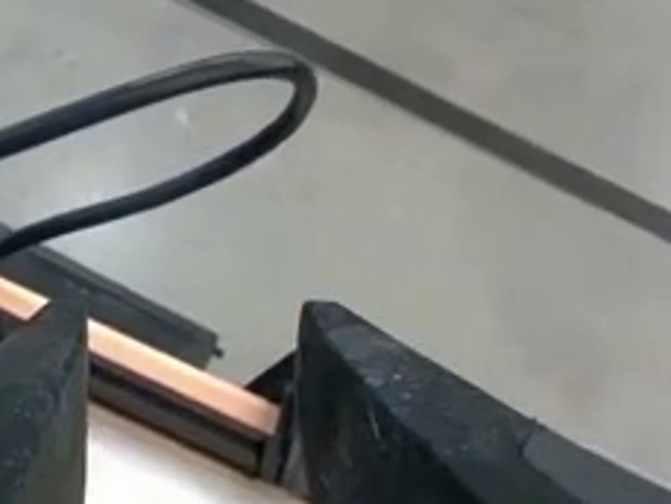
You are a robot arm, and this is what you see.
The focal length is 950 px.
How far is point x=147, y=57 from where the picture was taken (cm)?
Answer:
167 cm.
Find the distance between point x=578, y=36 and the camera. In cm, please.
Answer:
It's 216 cm away.
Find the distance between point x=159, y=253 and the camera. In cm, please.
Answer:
151 cm or so.
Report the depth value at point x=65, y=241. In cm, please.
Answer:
The camera is 146 cm from point x=65, y=241.
